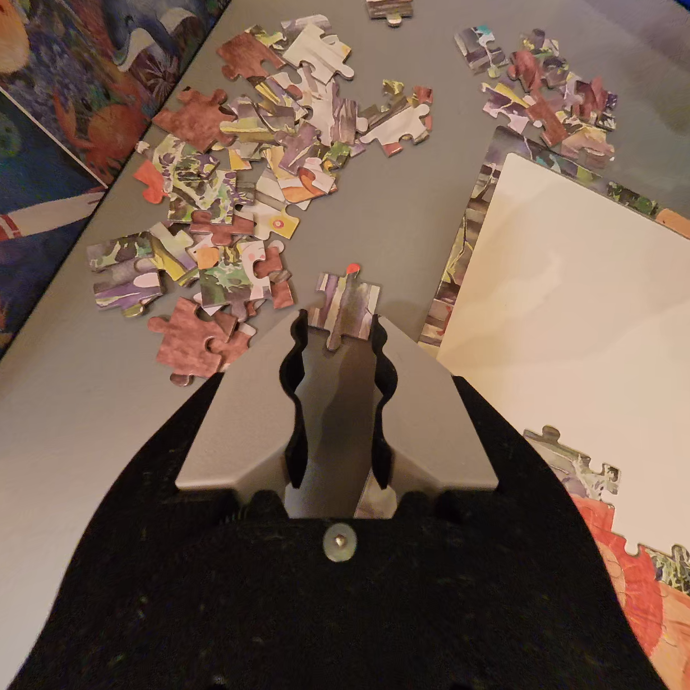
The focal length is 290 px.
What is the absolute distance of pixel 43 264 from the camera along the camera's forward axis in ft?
0.44

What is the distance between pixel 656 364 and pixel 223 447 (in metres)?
0.25

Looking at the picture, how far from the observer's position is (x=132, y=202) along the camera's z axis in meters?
0.15

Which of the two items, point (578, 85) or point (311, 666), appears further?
point (578, 85)

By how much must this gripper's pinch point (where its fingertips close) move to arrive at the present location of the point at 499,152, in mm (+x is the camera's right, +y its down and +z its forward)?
(102, -113, 39)

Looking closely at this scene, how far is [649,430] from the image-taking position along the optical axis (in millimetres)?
174

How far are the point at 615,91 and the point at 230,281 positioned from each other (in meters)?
0.31

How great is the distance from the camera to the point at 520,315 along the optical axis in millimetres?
175

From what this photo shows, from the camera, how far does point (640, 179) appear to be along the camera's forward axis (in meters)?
0.20

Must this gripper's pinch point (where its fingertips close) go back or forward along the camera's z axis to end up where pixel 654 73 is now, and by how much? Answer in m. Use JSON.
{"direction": "forward", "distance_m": 0.072}

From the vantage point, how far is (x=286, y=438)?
73mm

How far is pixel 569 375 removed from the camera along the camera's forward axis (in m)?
0.17

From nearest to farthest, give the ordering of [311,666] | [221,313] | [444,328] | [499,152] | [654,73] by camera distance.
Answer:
[311,666]
[221,313]
[444,328]
[499,152]
[654,73]

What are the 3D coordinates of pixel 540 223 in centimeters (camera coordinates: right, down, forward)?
(12.7, -7.9, 18.8)

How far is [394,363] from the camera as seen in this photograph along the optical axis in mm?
100

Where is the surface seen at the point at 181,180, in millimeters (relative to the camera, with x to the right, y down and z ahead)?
(-88, -88, 155)

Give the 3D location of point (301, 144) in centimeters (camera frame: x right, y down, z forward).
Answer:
(-2.5, -11.5, 16.6)

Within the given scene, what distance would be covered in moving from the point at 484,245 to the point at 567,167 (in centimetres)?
9.1

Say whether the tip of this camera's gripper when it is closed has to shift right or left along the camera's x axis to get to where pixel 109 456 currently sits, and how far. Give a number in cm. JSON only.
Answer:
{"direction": "left", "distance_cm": 10.8}

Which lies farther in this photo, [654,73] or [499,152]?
[654,73]

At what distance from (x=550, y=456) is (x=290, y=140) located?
9.13 inches

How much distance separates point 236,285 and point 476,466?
132 mm

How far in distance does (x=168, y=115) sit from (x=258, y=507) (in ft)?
0.68

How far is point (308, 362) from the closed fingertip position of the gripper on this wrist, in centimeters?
3.1

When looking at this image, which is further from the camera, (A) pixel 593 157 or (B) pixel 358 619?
(A) pixel 593 157

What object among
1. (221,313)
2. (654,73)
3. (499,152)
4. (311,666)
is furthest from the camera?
(654,73)

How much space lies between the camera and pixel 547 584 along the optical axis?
0.04m
